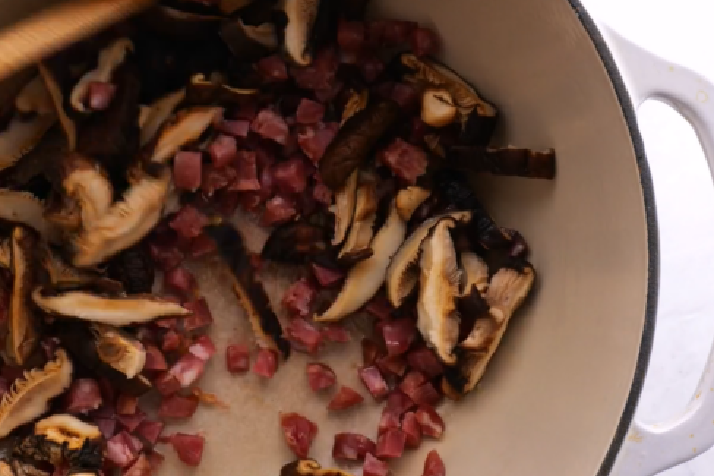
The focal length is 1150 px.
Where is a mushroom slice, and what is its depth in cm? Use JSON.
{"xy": [109, 308], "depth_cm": 35.5}
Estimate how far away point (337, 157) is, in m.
0.361
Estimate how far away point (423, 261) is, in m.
0.354
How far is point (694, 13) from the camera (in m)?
0.391
